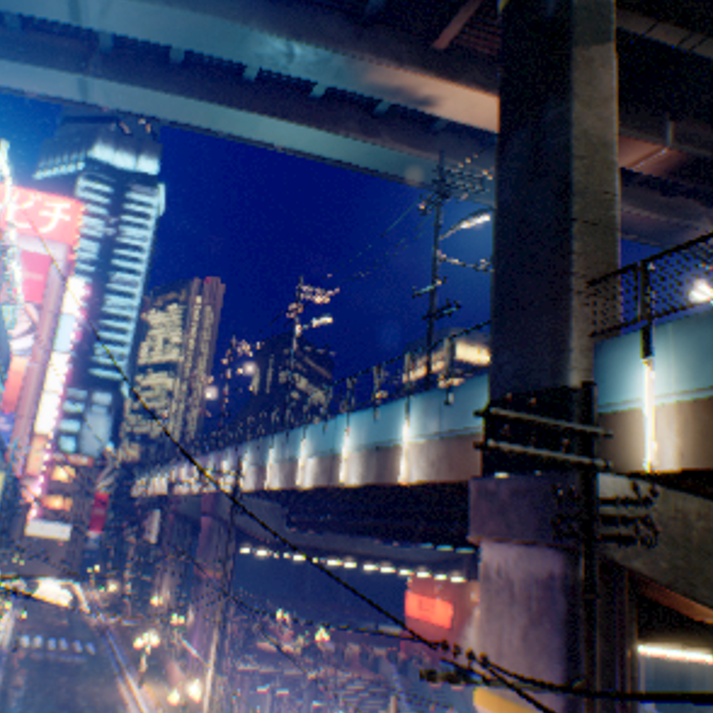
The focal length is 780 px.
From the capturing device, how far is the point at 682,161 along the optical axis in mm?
31273

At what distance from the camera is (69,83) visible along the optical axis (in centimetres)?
2852

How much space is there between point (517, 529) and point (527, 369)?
10.6ft

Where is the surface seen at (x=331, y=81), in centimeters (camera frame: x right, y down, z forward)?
(-96, -1009, 2724)

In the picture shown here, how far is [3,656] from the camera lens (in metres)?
39.5

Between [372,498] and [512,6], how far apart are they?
1892cm

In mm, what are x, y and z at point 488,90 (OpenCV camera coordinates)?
(4671, -9657, 27627)

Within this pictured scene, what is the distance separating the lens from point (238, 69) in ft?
97.0

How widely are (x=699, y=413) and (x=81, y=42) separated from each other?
2550 cm

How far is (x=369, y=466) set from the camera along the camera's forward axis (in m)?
26.2

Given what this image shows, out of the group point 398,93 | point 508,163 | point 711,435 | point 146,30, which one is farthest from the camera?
point 398,93

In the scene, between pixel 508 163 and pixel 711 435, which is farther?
pixel 508 163

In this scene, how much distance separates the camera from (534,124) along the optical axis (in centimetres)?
1837

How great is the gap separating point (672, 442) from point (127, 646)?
135 feet

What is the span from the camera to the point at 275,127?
30.8m

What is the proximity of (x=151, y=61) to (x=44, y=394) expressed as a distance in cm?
4241

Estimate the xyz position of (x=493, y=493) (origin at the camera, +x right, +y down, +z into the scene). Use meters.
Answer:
(2.78, 2.75, 17.48)

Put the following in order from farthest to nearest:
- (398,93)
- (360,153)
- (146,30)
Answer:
(360,153) → (398,93) → (146,30)

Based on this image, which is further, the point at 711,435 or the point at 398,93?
the point at 398,93

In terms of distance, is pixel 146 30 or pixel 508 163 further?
pixel 146 30

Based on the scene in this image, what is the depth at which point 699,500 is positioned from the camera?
1574cm

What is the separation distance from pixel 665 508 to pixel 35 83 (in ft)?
86.7

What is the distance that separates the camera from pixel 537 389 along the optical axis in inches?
660
